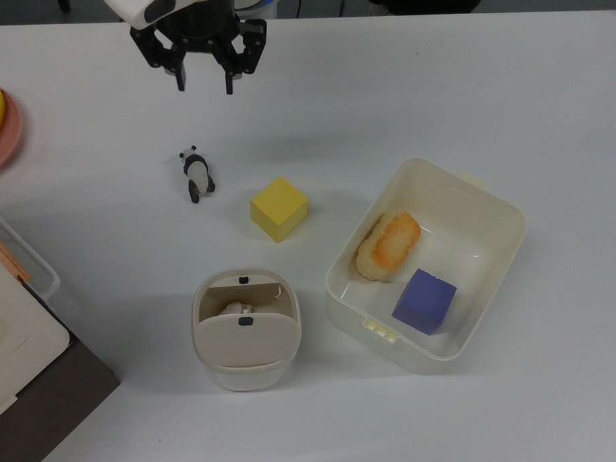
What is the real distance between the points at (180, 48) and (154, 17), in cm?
11.6
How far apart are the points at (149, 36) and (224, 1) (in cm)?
10.9
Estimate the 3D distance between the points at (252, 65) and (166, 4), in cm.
16.1
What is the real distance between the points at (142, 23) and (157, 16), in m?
0.015
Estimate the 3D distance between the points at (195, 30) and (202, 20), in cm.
1.5
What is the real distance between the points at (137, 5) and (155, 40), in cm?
16.2
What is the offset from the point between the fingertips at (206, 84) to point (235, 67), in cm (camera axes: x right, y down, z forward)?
3.9, -0.6, -4.9
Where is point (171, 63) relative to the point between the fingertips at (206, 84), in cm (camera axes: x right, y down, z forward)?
-3.2, -1.0, -5.4
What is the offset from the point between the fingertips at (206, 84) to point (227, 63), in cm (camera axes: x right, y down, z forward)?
3.1, -0.8, -5.7
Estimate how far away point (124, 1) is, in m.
0.499
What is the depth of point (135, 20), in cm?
50.3
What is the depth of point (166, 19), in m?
0.573
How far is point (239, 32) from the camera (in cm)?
62.2
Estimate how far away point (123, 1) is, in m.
0.499
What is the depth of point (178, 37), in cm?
62.0
